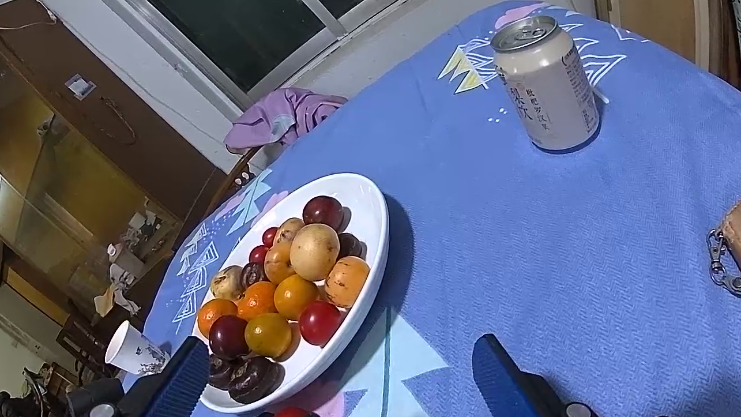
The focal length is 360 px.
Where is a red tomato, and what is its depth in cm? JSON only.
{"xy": [319, 321], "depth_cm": 24.5}
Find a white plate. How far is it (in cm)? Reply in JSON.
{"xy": [354, 191], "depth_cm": 33.3}
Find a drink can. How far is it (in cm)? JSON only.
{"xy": [537, 58], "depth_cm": 17.9}
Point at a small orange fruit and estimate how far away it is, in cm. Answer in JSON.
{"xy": [213, 305], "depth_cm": 33.4}
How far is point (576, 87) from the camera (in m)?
0.184
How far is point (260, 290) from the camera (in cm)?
30.6
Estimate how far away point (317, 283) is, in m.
0.296
